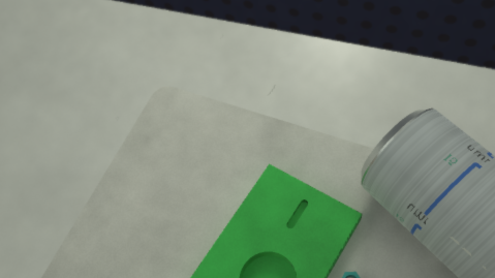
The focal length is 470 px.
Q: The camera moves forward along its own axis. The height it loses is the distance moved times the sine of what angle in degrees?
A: about 60 degrees
